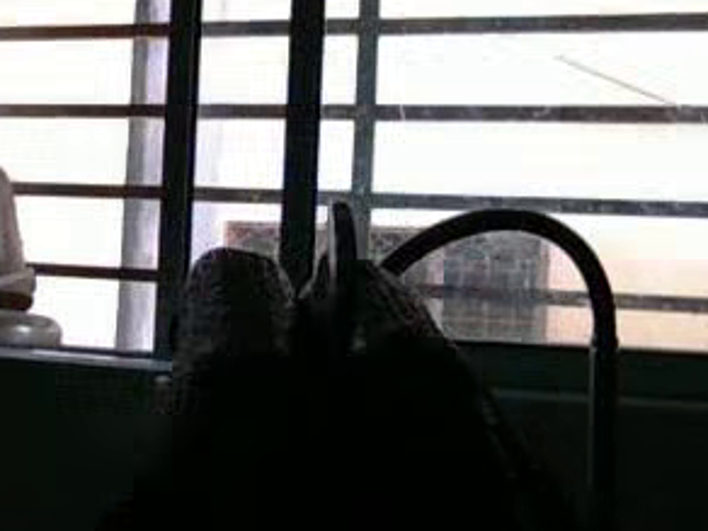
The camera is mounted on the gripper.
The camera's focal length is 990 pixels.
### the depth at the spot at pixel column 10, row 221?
approx. 91 cm

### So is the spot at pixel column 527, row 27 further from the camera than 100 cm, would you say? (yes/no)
no

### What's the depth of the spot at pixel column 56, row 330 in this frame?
approx. 88 cm

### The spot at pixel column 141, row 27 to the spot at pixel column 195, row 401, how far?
approx. 92 cm

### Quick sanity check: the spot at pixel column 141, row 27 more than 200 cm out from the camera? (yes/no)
no

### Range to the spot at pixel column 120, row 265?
approx. 90 cm

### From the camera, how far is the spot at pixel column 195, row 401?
approx. 7 cm

